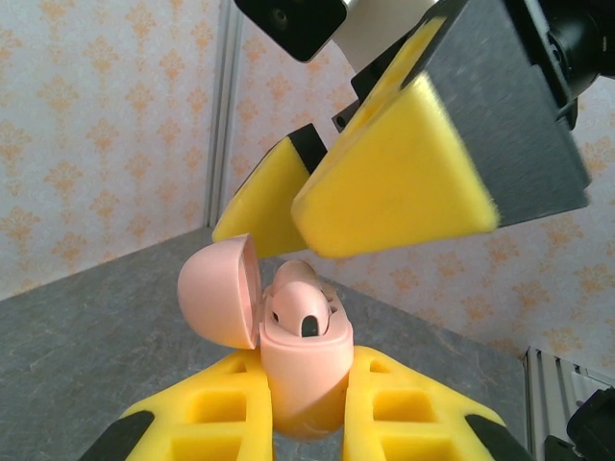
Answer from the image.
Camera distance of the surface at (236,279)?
7.3 centimetres
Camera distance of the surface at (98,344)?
49.8 centimetres
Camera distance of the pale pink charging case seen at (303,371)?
7.2 centimetres
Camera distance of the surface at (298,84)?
75.4 centimetres
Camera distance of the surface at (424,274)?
73.2 centimetres
